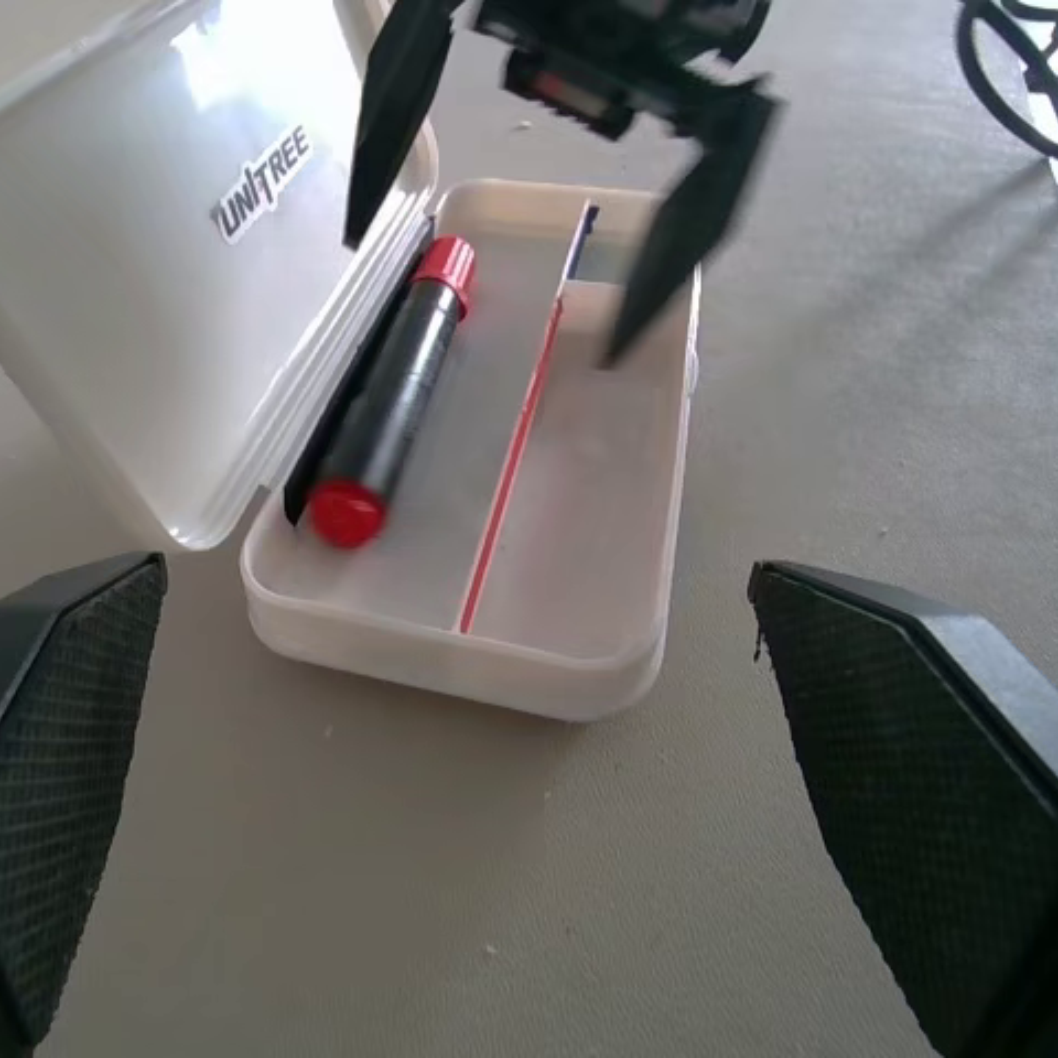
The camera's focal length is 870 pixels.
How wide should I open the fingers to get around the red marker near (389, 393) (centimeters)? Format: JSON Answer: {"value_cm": 1.8}
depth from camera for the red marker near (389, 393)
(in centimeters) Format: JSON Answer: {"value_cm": 21.9}
